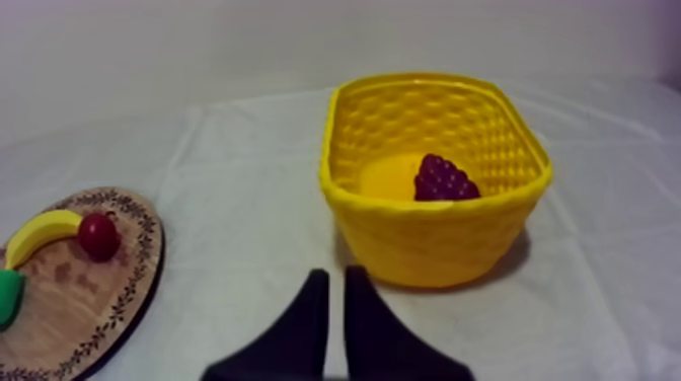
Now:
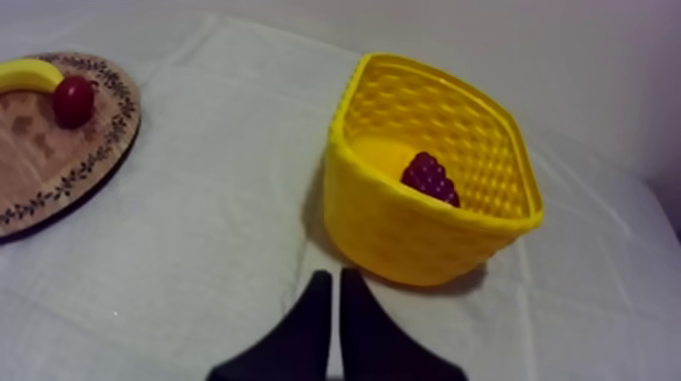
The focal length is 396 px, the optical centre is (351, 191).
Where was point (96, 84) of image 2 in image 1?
[113, 213]
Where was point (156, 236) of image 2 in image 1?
[212, 328]
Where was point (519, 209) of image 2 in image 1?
[531, 170]
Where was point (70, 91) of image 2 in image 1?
[91, 228]
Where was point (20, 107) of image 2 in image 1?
[55, 258]
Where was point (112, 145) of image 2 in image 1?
[146, 262]
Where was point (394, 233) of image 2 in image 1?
[416, 245]
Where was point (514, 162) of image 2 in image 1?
[512, 128]
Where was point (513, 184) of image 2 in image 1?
[519, 149]
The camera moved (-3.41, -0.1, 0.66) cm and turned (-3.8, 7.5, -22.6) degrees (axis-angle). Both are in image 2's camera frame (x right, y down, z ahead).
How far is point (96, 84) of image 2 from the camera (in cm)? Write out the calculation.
In image 1: (113, 213)
Lens distortion: too large to triangulate
Depth by eye ≈ 36.4 cm
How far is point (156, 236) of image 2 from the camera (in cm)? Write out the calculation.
In image 1: (212, 328)
Lens distortion: too large to triangulate
Depth by eye ≈ 28.8 cm
